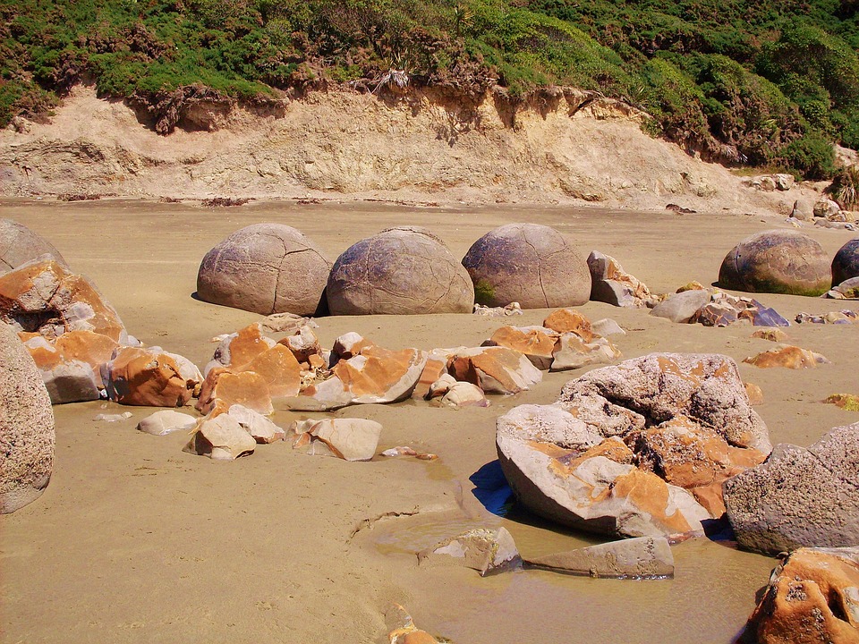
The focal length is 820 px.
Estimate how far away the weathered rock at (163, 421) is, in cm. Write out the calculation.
Edges: (137, 423), (197, 423)
Physical size: about 34.6 cm
Apparent size = 197 - 137 = 60 px
Depth = focal length * physical size / apparent size = 820 * 34.6 / 60 = 472.9 cm
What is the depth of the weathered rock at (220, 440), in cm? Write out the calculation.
Edges: (186, 444), (256, 444)
Physical size: about 37.5 cm
Apparent size = 256 - 186 = 70 px
Depth = focal length * physical size / apparent size = 820 * 37.5 / 70 = 439.3 cm
